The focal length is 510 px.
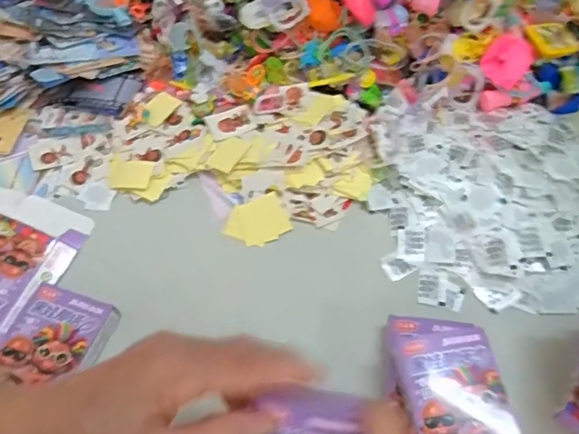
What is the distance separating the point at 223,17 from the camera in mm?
558

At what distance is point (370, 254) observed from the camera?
0.443m

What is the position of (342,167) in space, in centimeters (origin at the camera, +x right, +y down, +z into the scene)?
(5.0, -4.7, 47.3)

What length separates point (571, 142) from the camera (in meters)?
0.468

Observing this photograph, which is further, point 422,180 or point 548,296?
point 422,180

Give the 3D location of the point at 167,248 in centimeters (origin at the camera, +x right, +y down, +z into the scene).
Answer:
(-10.7, 2.8, 45.2)

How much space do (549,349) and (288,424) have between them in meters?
0.244

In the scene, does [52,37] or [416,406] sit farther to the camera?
[52,37]

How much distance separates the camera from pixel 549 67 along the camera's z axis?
52.1cm

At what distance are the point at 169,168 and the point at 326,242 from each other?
0.166 meters

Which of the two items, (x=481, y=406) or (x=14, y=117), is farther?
(x=14, y=117)

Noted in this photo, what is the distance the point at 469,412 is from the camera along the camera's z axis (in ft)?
1.067

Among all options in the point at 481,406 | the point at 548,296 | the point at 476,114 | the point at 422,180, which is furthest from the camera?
the point at 476,114

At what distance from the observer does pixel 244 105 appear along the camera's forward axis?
515mm

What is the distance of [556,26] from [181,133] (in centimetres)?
41.0

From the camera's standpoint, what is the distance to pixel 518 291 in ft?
1.349

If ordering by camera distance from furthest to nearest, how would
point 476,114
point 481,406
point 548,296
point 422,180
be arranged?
point 476,114
point 422,180
point 548,296
point 481,406

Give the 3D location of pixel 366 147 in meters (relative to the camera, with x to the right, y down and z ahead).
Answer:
(0.074, -0.066, 0.481)

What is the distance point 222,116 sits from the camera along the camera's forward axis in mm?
506

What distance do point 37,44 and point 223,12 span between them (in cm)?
19.6

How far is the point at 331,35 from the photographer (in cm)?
54.5

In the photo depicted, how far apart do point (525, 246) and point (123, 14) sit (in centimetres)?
48.3

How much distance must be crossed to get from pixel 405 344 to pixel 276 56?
1.120ft
